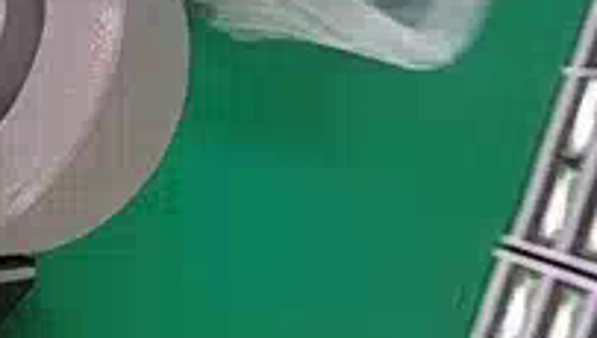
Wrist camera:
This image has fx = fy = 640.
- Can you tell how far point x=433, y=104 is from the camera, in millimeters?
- about 482 mm
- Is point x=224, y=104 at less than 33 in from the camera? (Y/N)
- Y
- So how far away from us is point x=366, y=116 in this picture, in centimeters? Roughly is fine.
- about 44 cm
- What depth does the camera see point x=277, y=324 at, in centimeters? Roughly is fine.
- about 43 cm
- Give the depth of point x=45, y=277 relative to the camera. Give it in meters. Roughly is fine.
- about 0.33 m
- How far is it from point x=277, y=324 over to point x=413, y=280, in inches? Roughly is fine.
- about 5 in
